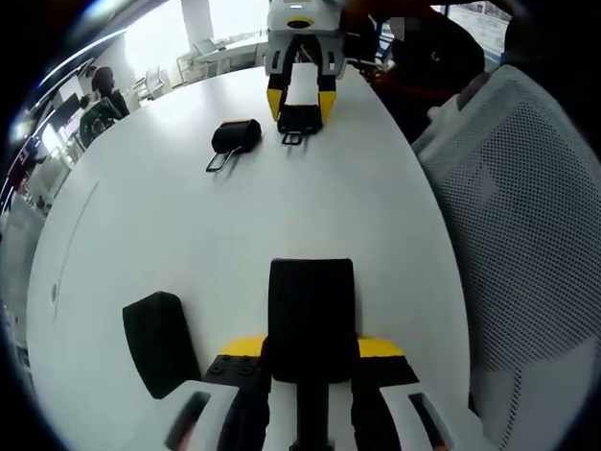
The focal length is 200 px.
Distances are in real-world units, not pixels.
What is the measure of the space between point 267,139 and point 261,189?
0.08m

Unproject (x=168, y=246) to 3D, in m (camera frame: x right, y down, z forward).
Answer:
(-0.123, 0.017, 0.159)

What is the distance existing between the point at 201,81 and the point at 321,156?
20.76 inches

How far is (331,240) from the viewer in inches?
6.10

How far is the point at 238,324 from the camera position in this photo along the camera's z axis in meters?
0.12

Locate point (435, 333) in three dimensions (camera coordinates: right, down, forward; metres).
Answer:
(0.101, 0.079, 0.111)

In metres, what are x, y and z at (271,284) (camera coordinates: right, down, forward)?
(-0.016, 0.032, 0.106)

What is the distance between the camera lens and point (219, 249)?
0.15 m

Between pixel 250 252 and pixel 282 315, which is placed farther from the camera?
pixel 250 252

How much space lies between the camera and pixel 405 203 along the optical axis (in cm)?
17.0

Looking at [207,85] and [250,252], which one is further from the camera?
[207,85]

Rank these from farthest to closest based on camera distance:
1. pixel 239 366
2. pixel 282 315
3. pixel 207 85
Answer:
pixel 207 85
pixel 282 315
pixel 239 366

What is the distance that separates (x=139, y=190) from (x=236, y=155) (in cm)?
14.3

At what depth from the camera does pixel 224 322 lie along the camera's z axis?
0.12 metres

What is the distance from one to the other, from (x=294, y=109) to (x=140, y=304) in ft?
0.84

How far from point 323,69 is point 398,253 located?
0.740 ft

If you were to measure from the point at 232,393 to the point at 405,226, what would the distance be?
169 mm

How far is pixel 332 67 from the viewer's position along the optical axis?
19.1 centimetres

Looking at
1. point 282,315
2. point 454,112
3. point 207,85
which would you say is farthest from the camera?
point 207,85

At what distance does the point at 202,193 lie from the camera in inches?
7.39

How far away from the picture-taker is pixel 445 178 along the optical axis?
17.7cm

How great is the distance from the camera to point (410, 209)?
167 mm

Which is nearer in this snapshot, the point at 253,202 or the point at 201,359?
the point at 201,359
